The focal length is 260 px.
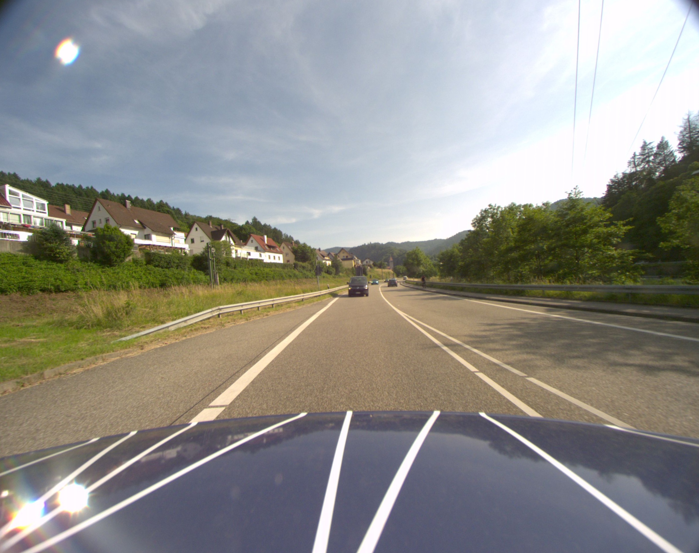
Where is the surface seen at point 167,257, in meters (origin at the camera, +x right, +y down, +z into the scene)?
(-25.52, -2.69, 36.37)

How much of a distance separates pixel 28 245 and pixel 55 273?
508cm

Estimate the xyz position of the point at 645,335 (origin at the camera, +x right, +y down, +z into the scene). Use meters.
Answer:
(7.88, 1.57, 6.81)

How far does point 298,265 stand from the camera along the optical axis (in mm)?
73753

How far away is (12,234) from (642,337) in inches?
1883

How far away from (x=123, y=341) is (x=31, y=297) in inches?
926

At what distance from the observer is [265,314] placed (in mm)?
12536

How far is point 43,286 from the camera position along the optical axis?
2144 cm

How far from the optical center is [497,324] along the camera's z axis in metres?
8.99

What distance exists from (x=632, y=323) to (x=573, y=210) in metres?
16.3

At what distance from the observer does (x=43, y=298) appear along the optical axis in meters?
21.1

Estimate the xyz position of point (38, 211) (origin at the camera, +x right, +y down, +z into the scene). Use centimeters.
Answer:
(-4073, -839, 3413)

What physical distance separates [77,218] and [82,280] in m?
46.5

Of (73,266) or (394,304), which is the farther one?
(73,266)

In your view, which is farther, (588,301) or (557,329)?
(588,301)

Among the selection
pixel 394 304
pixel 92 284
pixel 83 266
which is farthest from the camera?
pixel 83 266

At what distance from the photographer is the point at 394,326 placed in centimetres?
915

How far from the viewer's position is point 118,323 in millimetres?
8270

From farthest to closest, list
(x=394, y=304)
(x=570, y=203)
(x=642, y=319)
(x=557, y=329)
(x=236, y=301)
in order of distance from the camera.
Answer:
(x=570, y=203)
(x=394, y=304)
(x=236, y=301)
(x=642, y=319)
(x=557, y=329)

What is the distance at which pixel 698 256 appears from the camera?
1387 centimetres

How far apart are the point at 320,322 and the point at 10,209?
46.4 metres

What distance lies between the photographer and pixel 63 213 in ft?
178

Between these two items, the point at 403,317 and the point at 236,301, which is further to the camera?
the point at 236,301
